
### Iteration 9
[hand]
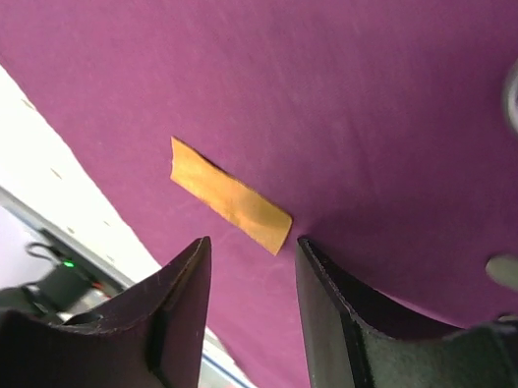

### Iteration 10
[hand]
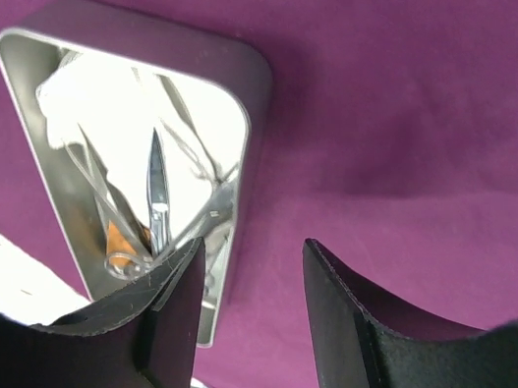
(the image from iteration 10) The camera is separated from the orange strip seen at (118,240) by 22.5 centimeters.
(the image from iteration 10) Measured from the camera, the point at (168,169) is 17.4 centimeters away.
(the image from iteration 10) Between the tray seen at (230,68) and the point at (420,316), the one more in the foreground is the point at (420,316).
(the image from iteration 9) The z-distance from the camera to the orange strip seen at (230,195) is 15.0 centimeters.
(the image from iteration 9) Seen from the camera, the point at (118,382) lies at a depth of 5.5 centimeters.
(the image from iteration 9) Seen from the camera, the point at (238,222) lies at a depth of 16.0 centimeters.
